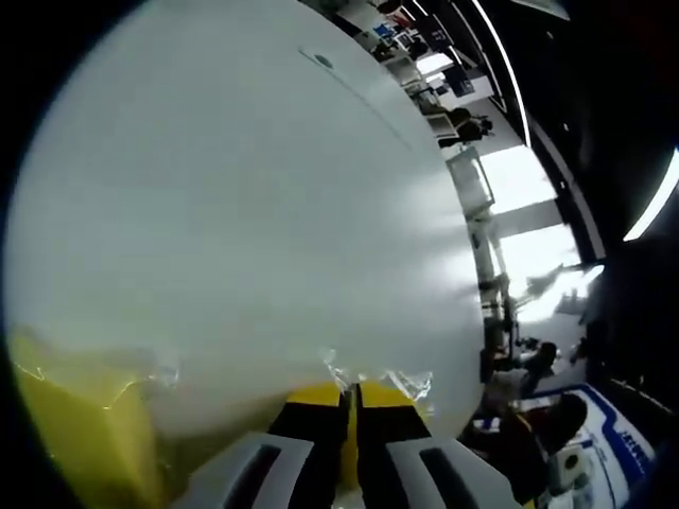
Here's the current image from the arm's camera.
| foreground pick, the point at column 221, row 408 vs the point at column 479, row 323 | The point at column 221, row 408 |
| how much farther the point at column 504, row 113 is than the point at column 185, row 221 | 352.1 cm |
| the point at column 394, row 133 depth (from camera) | 35.2 cm |
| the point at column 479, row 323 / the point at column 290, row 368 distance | 60.8 cm |
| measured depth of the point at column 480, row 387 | 50.6 cm |
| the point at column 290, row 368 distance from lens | 11.6 cm |
